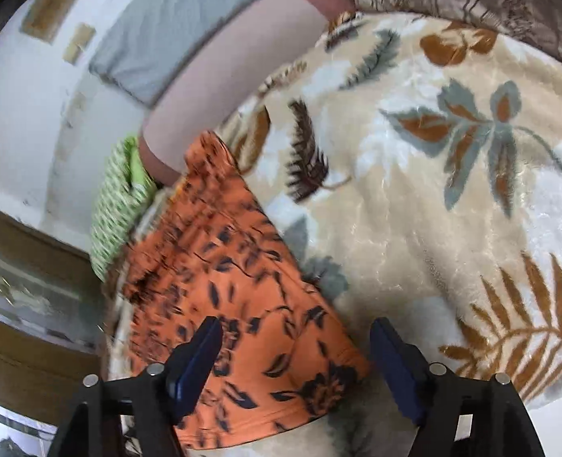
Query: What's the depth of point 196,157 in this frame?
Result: The distance between the lens and point 196,157 is 42.3 centimetres.
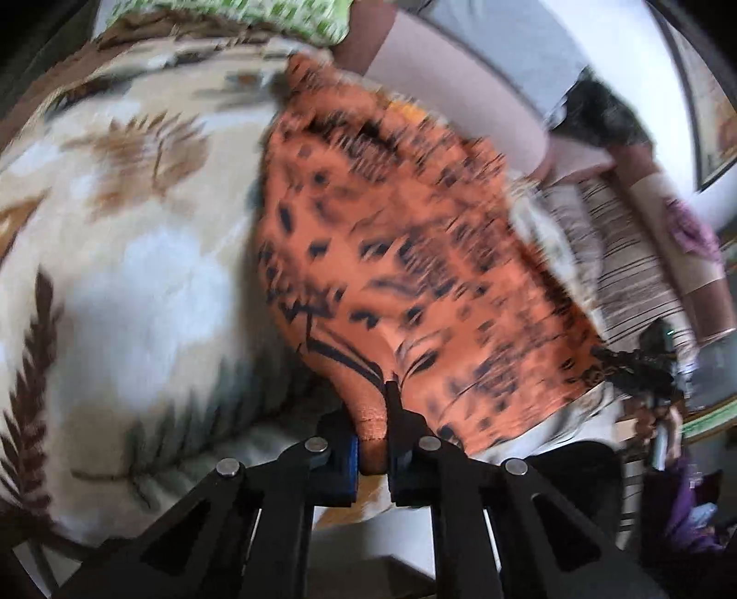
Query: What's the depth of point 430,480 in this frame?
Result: The distance between the lens and point 430,480 is 6.9 centimetres.
